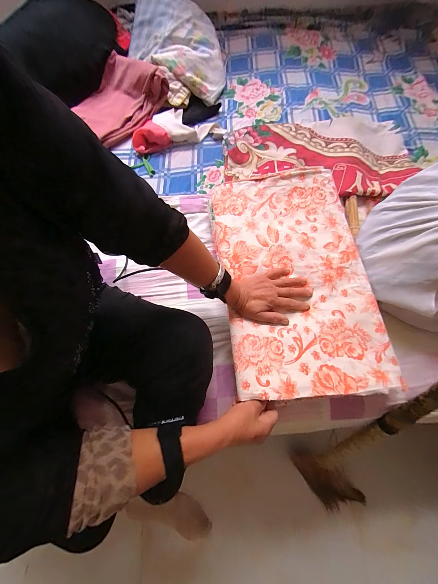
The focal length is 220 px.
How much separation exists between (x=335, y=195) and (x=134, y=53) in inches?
31.52

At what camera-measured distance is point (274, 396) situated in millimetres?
398

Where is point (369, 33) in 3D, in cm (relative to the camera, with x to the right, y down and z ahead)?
(60.9, -105.9, 89.6)

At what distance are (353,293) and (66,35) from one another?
3.595 ft

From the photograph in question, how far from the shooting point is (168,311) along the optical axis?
0.412m

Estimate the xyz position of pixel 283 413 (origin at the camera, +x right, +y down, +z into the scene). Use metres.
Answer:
(0.135, 0.260, 0.491)

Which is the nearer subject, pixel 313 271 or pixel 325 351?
pixel 325 351

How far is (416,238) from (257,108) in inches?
25.26

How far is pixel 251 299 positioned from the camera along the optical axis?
17.79 inches

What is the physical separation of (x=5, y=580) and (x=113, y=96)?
6.100 feet

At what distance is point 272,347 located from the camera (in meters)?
0.439

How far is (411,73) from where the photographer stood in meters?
0.842

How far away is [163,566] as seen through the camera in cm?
98.9

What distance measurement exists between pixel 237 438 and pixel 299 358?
0.589ft

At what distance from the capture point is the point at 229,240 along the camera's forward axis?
50.6 centimetres

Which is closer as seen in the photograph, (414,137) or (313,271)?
(313,271)

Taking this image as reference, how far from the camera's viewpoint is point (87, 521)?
0.816 ft

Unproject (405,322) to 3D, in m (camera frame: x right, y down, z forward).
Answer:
(0.424, 0.069, 0.535)

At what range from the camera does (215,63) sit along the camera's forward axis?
0.698 meters

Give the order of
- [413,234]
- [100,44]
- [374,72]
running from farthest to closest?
[374,72] → [100,44] → [413,234]

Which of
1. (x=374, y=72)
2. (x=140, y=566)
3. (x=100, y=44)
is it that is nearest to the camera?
(x=100, y=44)

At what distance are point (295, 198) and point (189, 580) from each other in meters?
1.494

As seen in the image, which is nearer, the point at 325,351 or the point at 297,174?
the point at 325,351
